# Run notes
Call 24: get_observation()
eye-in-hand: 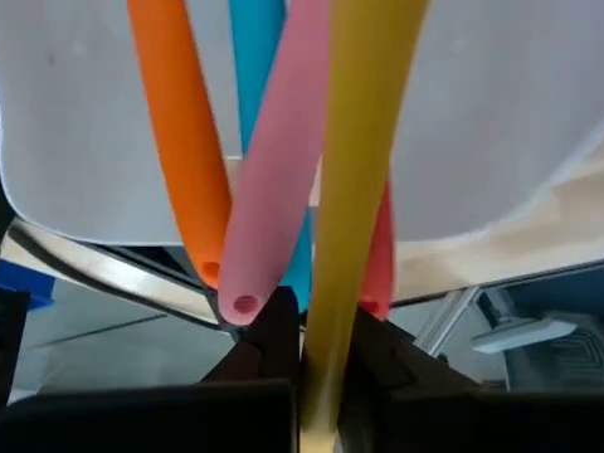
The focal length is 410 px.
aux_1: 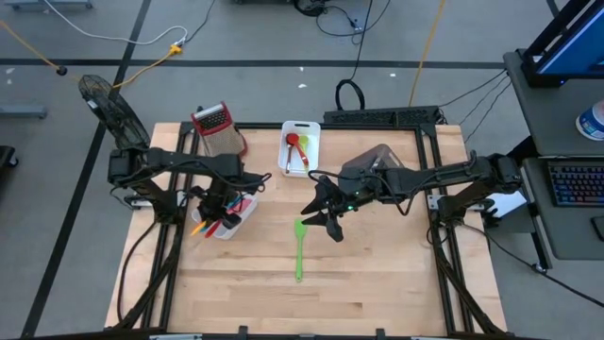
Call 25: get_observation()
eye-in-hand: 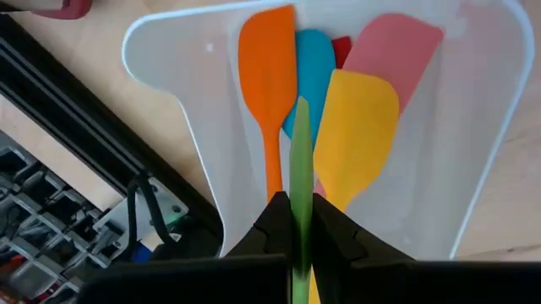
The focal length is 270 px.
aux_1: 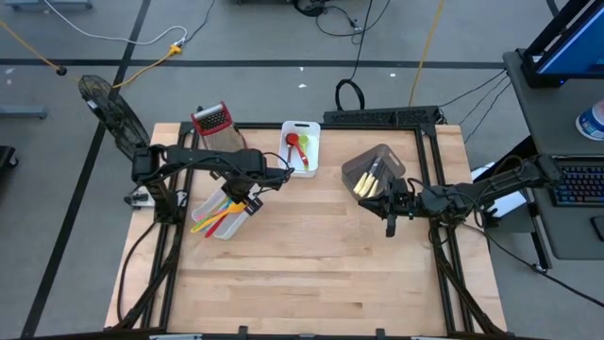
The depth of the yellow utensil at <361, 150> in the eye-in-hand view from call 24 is 2.2 inches.
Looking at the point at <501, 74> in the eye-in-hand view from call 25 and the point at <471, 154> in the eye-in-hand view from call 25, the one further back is the point at <471, 154> in the eye-in-hand view from call 25.
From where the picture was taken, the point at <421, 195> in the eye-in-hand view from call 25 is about 7.5 inches away.
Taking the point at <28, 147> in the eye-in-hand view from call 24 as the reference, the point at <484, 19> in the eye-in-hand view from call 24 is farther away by 0.8 inches.
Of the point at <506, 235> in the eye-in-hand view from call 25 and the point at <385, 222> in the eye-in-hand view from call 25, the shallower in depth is the point at <506, 235> in the eye-in-hand view from call 25.
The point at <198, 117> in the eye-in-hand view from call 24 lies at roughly 3.5 inches from the camera.
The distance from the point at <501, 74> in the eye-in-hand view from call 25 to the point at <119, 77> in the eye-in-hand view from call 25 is 9.5 inches.
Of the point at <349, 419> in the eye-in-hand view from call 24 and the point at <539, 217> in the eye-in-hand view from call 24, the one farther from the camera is the point at <539, 217> in the eye-in-hand view from call 24.
